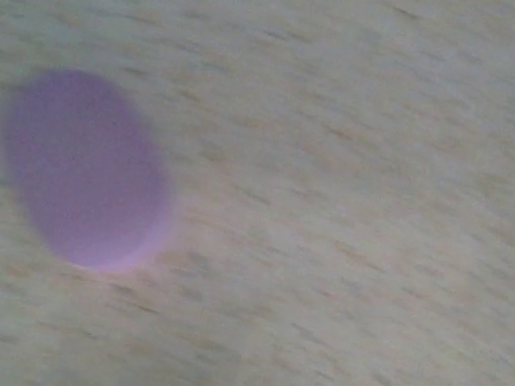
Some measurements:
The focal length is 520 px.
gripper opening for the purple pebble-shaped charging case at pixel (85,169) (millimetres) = 39
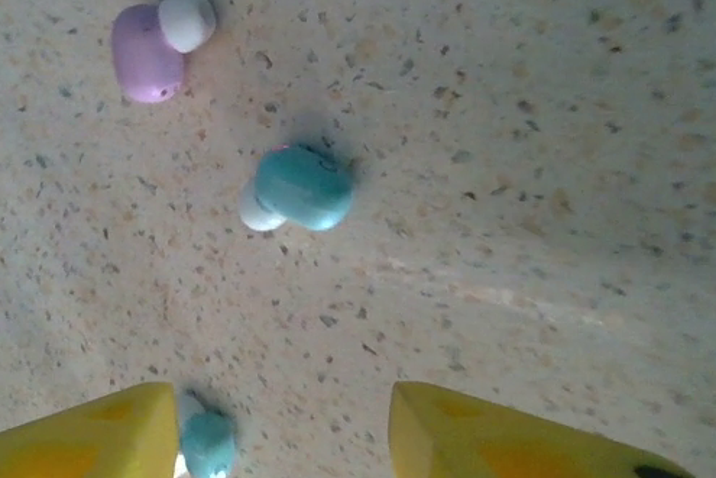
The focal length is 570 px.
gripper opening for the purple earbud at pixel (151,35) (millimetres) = 22
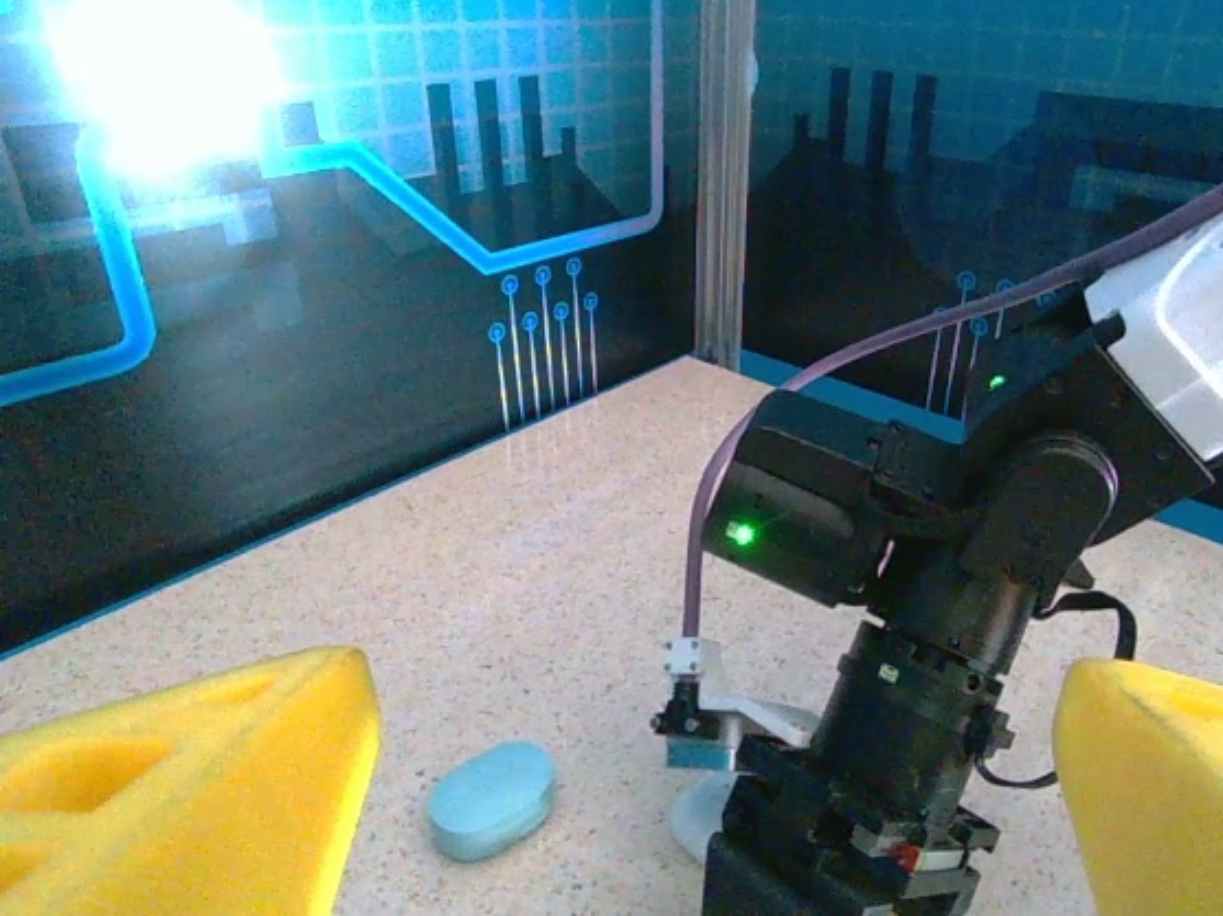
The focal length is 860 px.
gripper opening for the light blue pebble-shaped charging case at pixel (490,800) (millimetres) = 58
